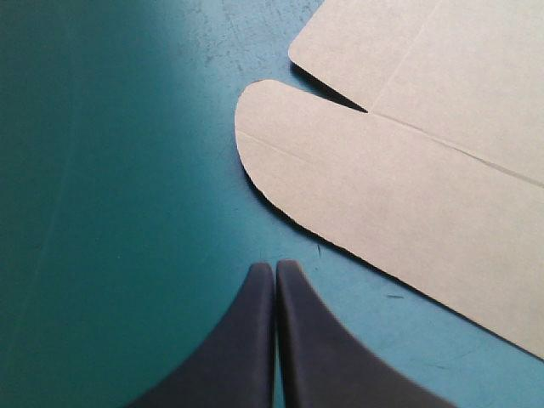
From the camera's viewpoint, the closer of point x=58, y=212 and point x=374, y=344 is point x=374, y=344.
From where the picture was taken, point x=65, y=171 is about 327 millimeters away.
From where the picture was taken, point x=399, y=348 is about 229 millimeters away.
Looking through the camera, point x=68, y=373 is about 242 millimeters away.
